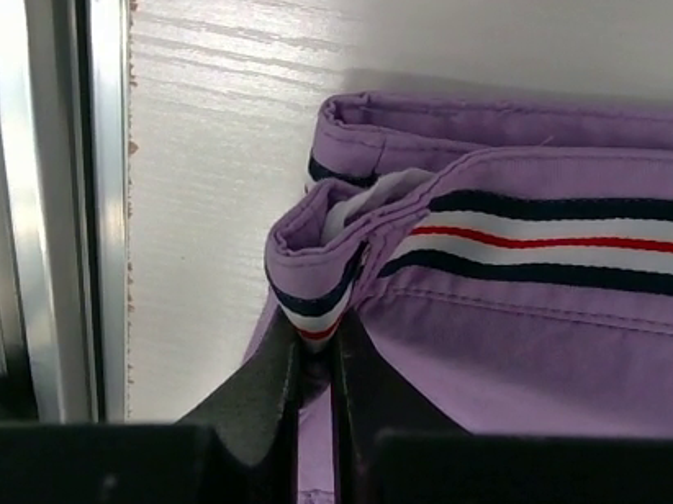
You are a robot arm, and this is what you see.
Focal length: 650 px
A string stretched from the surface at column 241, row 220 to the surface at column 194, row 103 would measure 3.0 cm.
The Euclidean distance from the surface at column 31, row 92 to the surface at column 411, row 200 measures 9.3 cm.
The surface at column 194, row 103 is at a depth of 14.5 cm.
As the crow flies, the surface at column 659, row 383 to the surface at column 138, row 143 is 13.2 cm.
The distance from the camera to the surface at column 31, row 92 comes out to 14.9 cm.
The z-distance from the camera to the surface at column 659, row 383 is 14.4 cm.
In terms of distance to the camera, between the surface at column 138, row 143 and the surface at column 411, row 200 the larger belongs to the surface at column 138, row 143.
